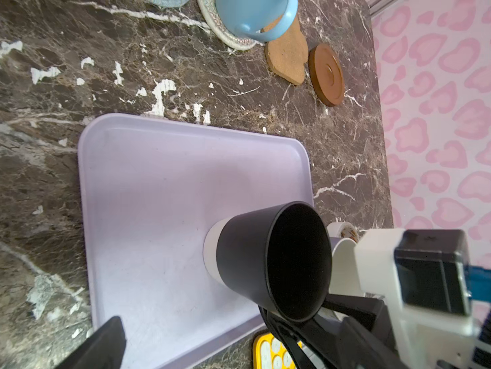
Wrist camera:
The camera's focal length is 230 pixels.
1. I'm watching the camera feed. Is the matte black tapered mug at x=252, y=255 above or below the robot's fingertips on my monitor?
The matte black tapered mug at x=252, y=255 appears above the robot's fingertips in the 2D image.
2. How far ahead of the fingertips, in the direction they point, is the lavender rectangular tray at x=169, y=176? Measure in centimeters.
The gripper's remaining advance to be level with the lavender rectangular tray at x=169, y=176 is 15.2 cm.
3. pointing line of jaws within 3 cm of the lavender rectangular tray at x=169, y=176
No.
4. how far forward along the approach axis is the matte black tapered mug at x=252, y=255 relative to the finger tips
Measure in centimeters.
The forward offset of the matte black tapered mug at x=252, y=255 from the gripper's fingertips along the gripper's pointing direction is 7.3 cm.
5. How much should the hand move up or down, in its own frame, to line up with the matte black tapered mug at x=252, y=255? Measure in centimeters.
The gripper's vertical error to the matte black tapered mug at x=252, y=255, expressed in its own frame, is 2.3 cm down.
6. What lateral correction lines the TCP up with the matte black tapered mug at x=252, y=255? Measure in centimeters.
Seen from the wrist camera, the matte black tapered mug at x=252, y=255 is offset from the fingertips by 1.9 cm to the right.
